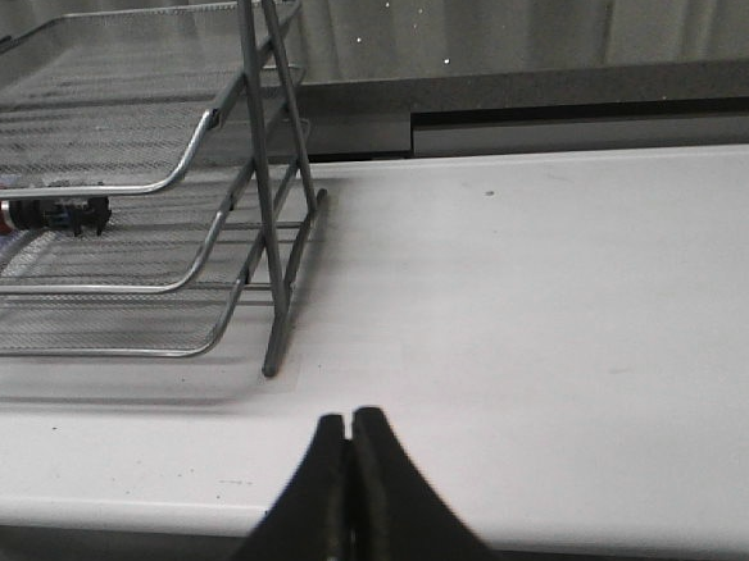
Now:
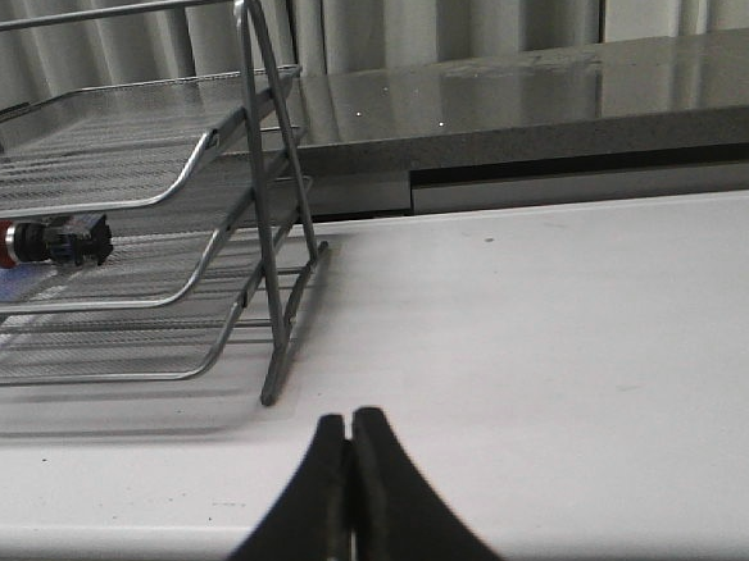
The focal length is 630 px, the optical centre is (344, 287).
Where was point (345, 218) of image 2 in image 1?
[344, 158]
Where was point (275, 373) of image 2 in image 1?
[276, 344]
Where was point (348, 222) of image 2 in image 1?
[347, 163]
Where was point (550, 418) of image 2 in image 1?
[543, 401]
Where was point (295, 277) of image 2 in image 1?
[295, 232]
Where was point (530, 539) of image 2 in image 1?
[519, 529]
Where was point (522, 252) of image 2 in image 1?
[523, 209]
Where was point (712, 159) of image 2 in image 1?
[721, 110]
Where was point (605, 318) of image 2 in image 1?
[602, 290]
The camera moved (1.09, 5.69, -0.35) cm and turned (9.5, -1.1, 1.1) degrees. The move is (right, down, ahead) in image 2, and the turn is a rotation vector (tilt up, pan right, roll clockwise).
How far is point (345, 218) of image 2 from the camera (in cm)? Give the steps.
In image 1: (344, 158)
Lens distortion: small
Corrected for the turn = (344, 158) rotated by (-9.5, 1.1, -1.1) degrees = (355, 264)
Parallax in y = 264 - 218 = 46 px
Pixels from centre = 264 - 287 = -23 px
Depth = (focal length * move down - pixels from centre * move ahead) / parallax = (630 * 5.69 - (-23) * (-0.35)) / 46 = (3584.7 - 8.05) / 46 = 3576.65 / 46 = 77.8 cm
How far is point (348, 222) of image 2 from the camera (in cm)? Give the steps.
In image 1: (347, 163)
Lens distortion: small
Corrected for the turn = (347, 163) rotated by (-9.5, 1.1, -1.1) degrees = (358, 269)
Parallax in y = 269 - 222 = 47 px
Pixels from centre = 269 - 287 = -18 px
Depth = (focal length * move down - pixels from centre * move ahead) / parallax = (630 * 5.69 - (-18) * (-0.35)) / 47 = (3584.7 - 6.3) / 47 = 3578.4 / 47 = 76.1 cm
